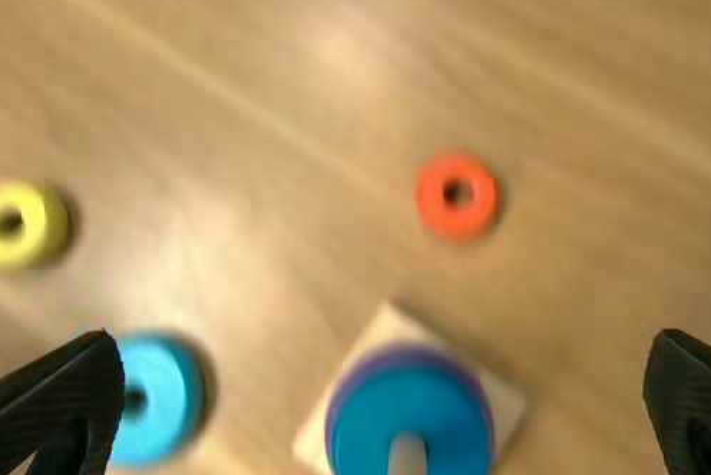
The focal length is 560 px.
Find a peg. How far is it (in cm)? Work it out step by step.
Position in the image: (406, 467)
Edge pixels: (389, 466), (426, 466)
Size in the image = 426 - 389 = 37 px
True size: about 1.4 cm
Depth = focal length * true size / size in the image = 560 * 1.4 / 37 = 21.2 cm
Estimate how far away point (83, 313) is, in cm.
30.3
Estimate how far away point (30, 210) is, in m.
0.296
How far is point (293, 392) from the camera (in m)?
0.289
